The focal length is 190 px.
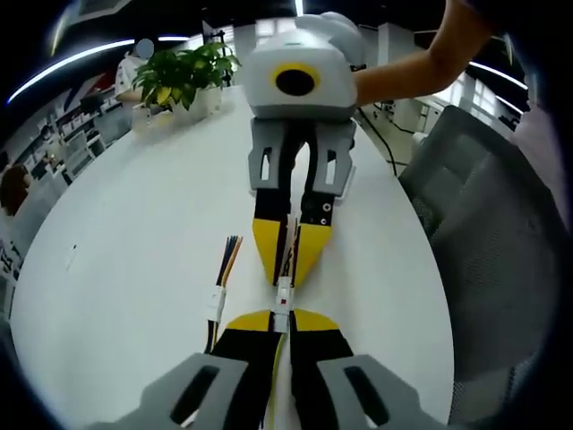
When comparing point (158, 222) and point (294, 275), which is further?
point (158, 222)

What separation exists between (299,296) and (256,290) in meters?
0.04

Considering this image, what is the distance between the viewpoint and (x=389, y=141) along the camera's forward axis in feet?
7.78

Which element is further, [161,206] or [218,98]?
[218,98]

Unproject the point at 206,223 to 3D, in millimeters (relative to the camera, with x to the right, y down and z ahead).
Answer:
(-99, 2, 223)

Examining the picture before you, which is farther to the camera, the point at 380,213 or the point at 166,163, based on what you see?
the point at 166,163

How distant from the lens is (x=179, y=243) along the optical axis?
0.665 feet

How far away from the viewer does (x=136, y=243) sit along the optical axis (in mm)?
202

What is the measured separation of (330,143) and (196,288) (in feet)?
0.58

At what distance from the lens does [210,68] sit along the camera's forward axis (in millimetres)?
441

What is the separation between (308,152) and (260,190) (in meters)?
0.23

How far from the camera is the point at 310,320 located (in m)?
0.09

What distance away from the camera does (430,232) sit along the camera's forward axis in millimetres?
234

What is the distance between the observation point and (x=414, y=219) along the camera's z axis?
0.22 m

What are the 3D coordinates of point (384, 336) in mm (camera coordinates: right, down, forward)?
(88, 100, 127)

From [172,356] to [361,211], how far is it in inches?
10.50

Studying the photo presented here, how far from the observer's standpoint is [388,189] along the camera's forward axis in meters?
0.26

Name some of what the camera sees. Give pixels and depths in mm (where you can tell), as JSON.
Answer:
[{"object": "chair", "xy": [488, 233]}, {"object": "mated connector", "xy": [283, 297]}, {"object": "spare cable", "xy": [219, 291]}, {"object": "potted green plant", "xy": [183, 76], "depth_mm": 405}, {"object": "white round bench", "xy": [134, 233], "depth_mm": 214}]
